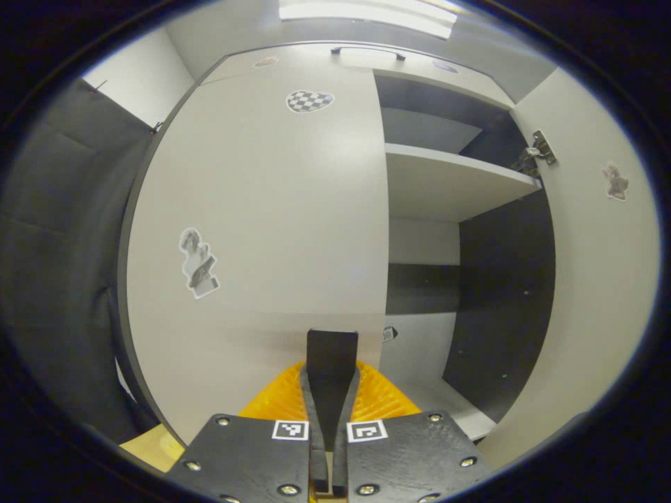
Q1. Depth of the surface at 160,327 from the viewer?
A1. 14.9 cm

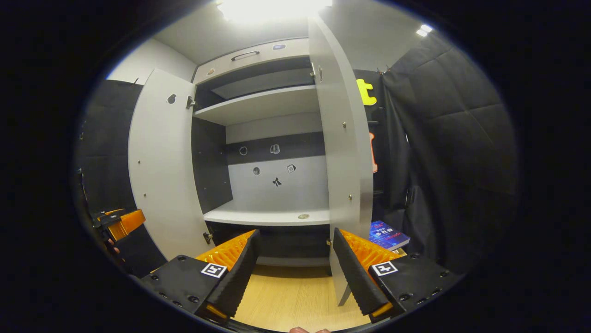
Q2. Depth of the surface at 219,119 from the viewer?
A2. 54.6 cm

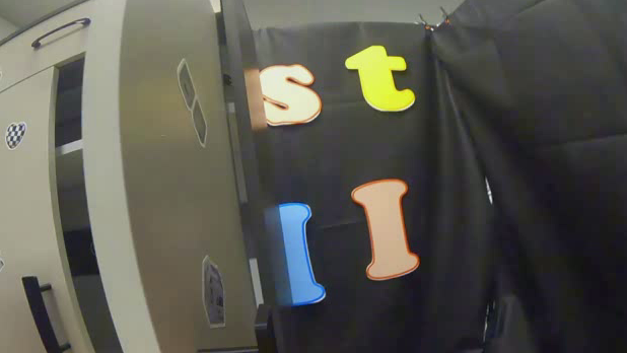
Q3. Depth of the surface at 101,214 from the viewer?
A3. 8.3 cm

